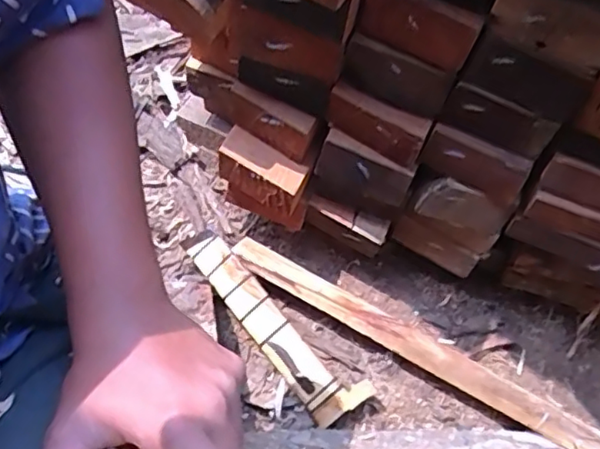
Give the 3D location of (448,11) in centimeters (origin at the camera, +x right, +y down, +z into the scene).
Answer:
(14.5, -20.8, 59.0)

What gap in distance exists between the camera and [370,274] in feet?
3.030

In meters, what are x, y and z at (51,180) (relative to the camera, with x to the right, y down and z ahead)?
(-0.139, -0.025, 0.339)

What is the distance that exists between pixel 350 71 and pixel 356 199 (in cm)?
19.3

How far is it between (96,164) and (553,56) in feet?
1.505

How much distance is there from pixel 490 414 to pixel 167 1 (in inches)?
26.73

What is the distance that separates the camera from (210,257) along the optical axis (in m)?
0.875

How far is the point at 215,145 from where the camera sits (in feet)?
3.336

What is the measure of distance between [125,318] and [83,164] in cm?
9.0

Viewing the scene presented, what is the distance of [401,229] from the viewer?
2.811 ft

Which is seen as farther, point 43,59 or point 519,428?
point 519,428

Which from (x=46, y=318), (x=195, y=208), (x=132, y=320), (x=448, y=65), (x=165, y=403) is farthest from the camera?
(x=195, y=208)

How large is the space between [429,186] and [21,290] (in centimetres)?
49.5

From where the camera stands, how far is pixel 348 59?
2.252ft

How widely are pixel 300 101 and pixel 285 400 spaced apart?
40.8 cm

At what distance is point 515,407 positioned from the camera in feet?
2.668

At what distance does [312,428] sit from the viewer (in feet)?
2.608

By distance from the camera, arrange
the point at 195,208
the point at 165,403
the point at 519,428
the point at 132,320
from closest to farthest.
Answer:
the point at 165,403 < the point at 132,320 < the point at 519,428 < the point at 195,208

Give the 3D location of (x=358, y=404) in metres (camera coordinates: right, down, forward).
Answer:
(0.079, 0.241, 0.811)

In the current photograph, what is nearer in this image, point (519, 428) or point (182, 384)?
point (182, 384)

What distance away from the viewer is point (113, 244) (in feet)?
1.124

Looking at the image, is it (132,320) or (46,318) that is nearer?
(132,320)

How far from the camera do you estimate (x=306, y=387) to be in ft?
2.704
